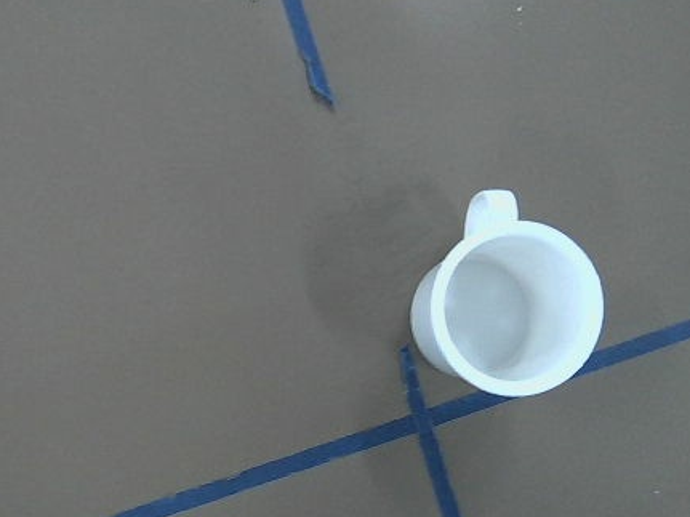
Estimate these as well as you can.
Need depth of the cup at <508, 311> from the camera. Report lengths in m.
0.40

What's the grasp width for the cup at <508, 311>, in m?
0.08

